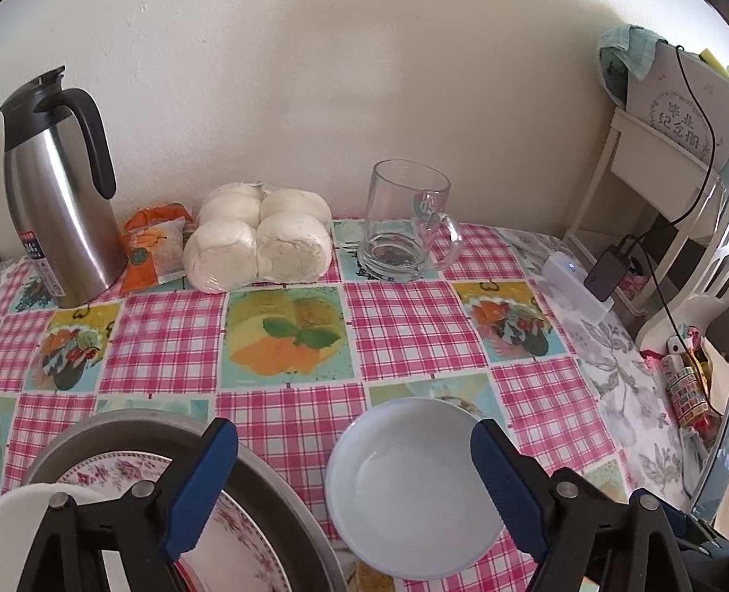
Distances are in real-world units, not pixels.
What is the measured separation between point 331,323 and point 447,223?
5.61 inches

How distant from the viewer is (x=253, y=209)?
31.9 cm

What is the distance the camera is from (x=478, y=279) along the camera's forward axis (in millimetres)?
383

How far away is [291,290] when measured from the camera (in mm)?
328

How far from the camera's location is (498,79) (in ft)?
1.189

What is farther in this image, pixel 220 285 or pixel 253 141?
pixel 253 141

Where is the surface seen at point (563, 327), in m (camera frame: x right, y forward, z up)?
(0.245, 0.345, -0.032)

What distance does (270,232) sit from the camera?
0.287 m

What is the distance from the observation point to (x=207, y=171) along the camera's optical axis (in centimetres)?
38.9

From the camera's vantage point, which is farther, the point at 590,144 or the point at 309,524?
the point at 590,144

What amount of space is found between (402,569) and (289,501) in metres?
0.071

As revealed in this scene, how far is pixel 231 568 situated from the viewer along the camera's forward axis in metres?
0.122

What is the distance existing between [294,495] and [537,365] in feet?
0.880

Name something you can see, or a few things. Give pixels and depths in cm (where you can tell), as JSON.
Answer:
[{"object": "floral plate", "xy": [248, 553], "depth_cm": 12.5}, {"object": "metal basin", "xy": [299, 506], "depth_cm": 13.5}, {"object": "white dish", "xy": [8, 543]}, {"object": "glass mug", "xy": [404, 221]}, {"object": "white bowl", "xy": [414, 486], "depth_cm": 18.2}, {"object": "thermos", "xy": [58, 188]}]

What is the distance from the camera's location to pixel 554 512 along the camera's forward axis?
0.190 ft

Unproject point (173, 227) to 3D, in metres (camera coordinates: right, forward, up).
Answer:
(-0.220, 0.328, 0.086)

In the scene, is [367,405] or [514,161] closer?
[367,405]

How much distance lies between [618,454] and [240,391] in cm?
37.1
